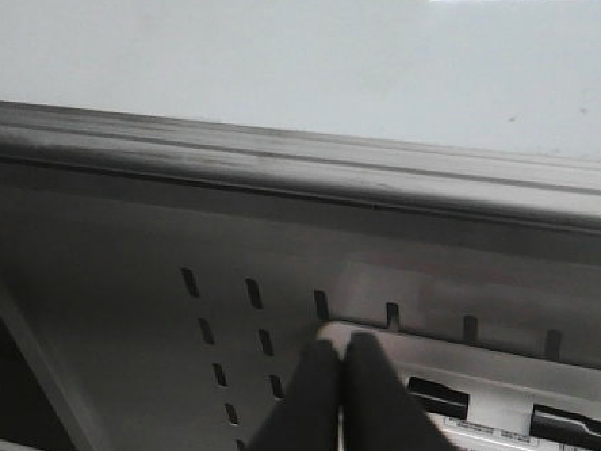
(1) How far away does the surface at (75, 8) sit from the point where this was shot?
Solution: 28.1 centimetres
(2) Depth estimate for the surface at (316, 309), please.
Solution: 37.5 centimetres
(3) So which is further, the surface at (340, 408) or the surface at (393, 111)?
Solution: The surface at (393, 111)
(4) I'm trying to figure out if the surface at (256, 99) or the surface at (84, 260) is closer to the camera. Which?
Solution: The surface at (256, 99)
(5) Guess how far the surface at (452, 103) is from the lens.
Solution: 22.8 centimetres
